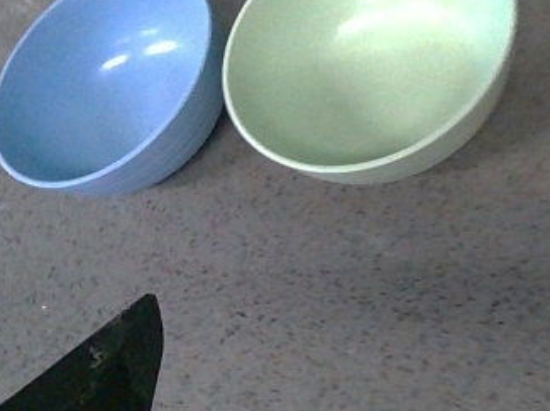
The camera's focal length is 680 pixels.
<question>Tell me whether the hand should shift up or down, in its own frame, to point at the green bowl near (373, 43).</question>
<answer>down</answer>
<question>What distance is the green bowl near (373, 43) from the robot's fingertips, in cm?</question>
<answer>25.4 cm</answer>
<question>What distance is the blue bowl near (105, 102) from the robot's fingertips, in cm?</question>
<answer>32.8 cm</answer>
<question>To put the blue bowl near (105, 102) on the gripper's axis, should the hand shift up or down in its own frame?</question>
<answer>down</answer>
